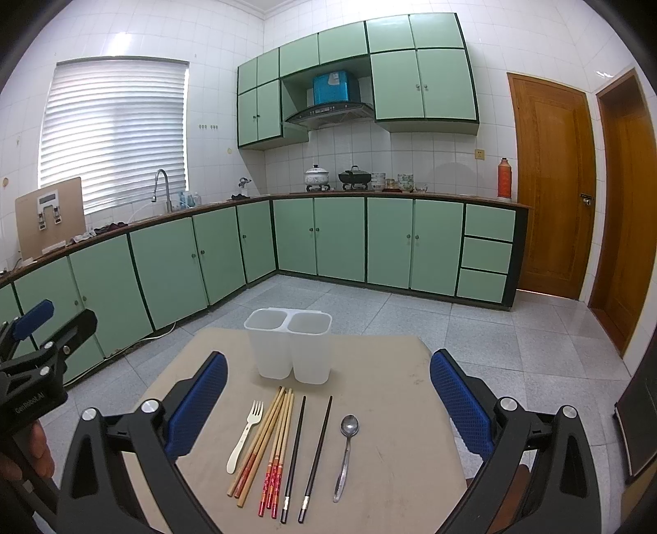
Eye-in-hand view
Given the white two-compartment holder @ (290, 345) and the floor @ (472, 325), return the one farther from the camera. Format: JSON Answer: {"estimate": "floor"}
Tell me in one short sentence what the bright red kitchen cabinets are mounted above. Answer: The kitchen cabinets are green, not red, and the upper ones are above the countertop.
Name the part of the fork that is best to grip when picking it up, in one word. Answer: Handle
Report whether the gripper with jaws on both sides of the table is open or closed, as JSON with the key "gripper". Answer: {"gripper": "open"}
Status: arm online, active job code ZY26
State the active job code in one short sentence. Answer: The active job code is ZY26.
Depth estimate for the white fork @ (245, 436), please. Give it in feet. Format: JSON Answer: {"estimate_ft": 1}
